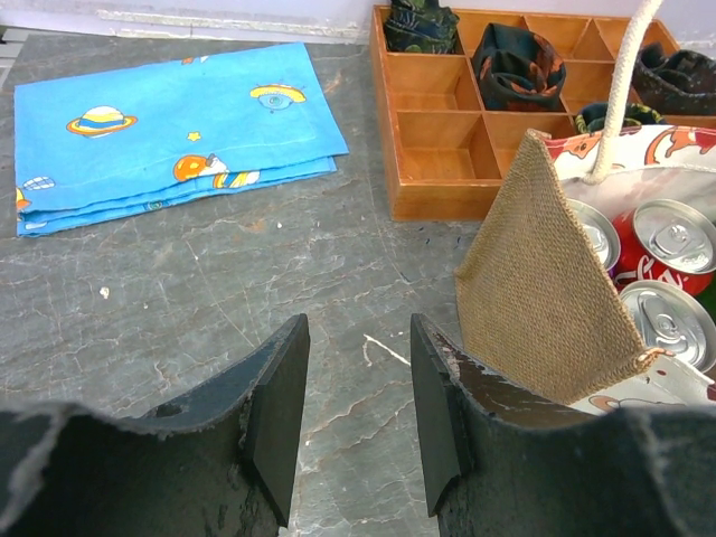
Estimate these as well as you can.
- The point at (x=481, y=126) — depth? (in centimetres) Answer in JSON.
- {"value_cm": 39.7}
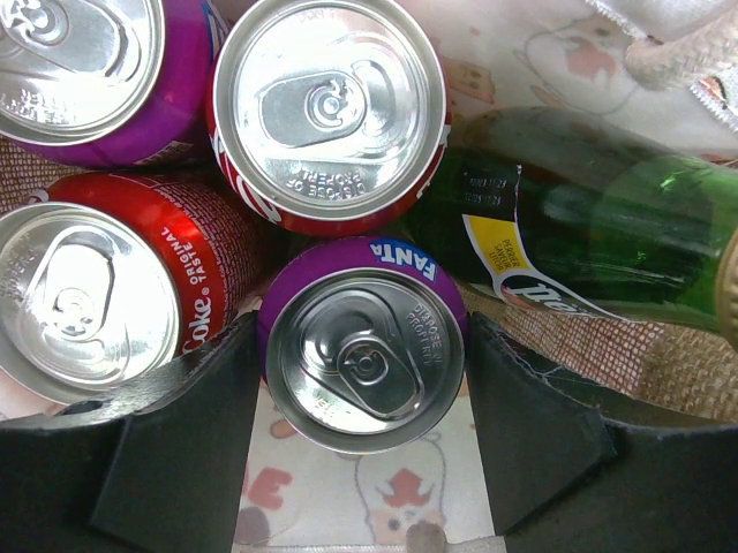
- The point at (x=270, y=307) — depth? (in centimetres) Answer in JSON.
- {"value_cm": 12.3}
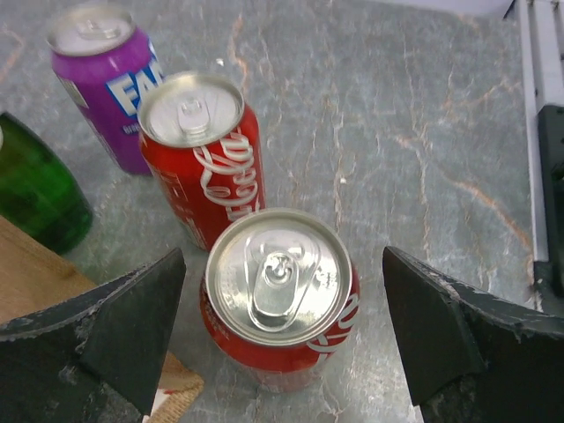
- The point at (x=100, y=317) — depth? (in centimetres) Answer in JSON.
- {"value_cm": 8.1}
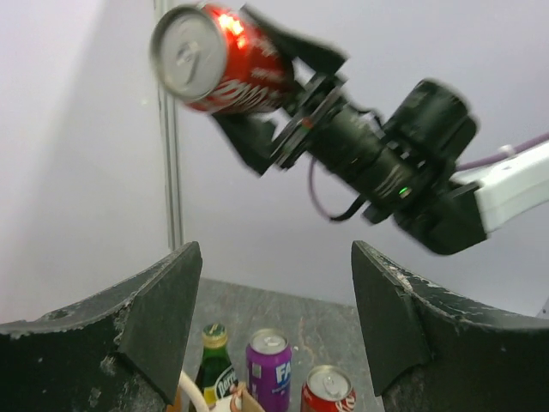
- The point at (x=418, y=46) — depth? (in centimetres) Answer in JSON.
- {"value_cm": 64.1}
